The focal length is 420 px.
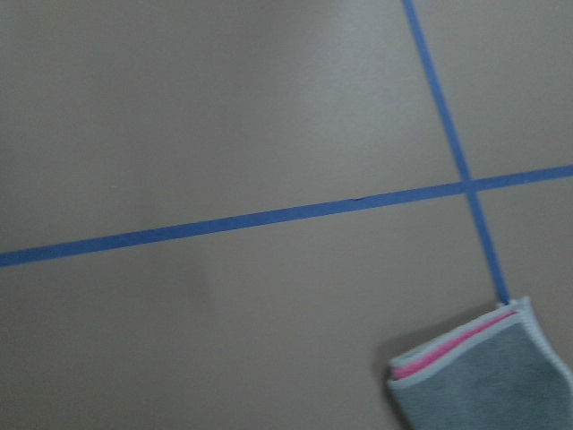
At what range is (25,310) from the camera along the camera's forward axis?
29.1 cm

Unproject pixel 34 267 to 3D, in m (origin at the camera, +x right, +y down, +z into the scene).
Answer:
(-0.181, 0.036, 0.298)

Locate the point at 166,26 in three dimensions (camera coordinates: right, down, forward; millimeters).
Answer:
(-100, -160, 349)

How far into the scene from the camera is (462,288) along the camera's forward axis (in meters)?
0.33

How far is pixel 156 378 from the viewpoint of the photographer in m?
0.29

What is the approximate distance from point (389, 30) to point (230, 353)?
12.04 inches

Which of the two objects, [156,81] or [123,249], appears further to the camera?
[156,81]

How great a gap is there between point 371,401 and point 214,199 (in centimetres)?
18.9

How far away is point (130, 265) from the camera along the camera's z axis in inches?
12.01

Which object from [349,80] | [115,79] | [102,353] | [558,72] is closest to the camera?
[102,353]

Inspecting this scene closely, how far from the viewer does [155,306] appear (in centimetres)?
30.1

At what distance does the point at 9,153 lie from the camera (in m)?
0.31

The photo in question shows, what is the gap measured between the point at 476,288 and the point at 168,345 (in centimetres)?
23.8

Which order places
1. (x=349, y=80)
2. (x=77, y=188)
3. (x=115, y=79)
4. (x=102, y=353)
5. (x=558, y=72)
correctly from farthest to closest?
(x=558, y=72) → (x=349, y=80) → (x=115, y=79) → (x=77, y=188) → (x=102, y=353)

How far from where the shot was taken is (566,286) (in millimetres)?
334

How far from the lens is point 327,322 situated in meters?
0.31

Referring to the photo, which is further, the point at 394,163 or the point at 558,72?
the point at 558,72

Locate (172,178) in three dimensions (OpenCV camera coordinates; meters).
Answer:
(-0.088, -0.030, 0.322)

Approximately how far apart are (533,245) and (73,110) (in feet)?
1.26

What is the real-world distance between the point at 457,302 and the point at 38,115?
14.02 inches

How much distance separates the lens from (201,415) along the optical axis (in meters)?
0.29

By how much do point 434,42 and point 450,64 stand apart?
0.03 meters

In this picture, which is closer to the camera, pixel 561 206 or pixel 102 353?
pixel 102 353
